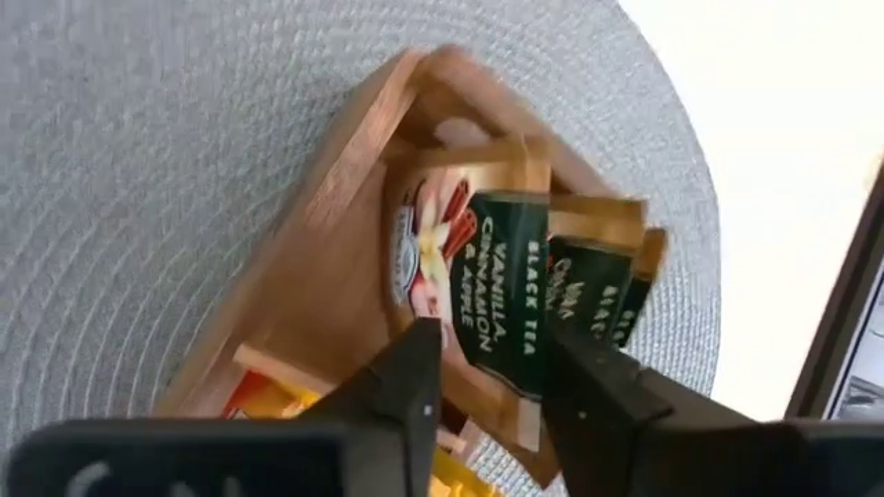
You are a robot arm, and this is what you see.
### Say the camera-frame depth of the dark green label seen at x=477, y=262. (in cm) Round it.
10 cm

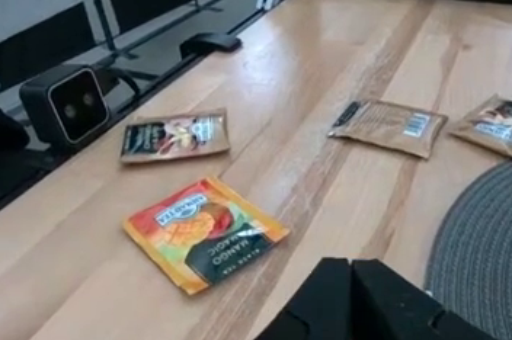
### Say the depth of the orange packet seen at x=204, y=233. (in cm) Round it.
26 cm

